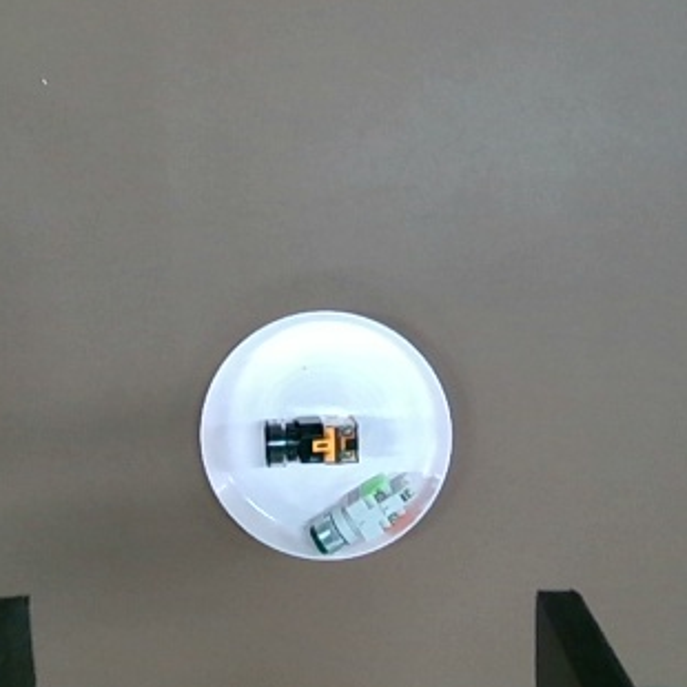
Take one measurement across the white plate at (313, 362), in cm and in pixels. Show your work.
True size ~ 18.5 cm
Opposite edges: (200, 436), (450, 436)
Size in pixels = 450 - 200 = 250 px
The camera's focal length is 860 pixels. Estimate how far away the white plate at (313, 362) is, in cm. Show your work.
Depth = focal length * true size / size in pixels = 860 * 18.5 / 250 = 63.6 cm
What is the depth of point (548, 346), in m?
0.638
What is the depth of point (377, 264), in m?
0.639
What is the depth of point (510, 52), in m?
0.627
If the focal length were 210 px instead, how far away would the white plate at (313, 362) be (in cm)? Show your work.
Depth = focal length * true size / size in pixels = 210 * 18.5 / 250 = 15.5 cm
